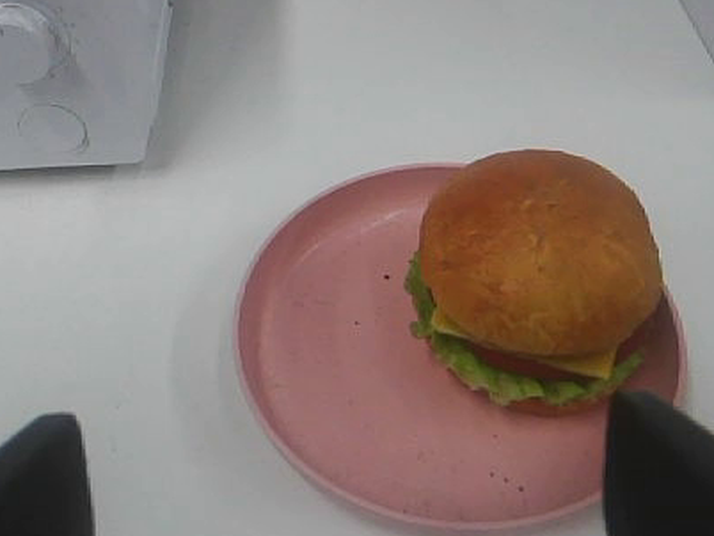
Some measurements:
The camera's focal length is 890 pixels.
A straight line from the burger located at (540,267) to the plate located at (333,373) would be 0.117 meters long.
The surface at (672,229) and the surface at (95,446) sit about 0.307 meters from each other.
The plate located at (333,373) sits 0.399 meters from the camera.
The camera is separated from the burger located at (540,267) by 0.325 meters.
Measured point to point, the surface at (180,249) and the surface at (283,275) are 0.060 meters apart.
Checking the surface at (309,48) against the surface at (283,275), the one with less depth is the surface at (283,275).
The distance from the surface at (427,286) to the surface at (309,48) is 0.247 meters.
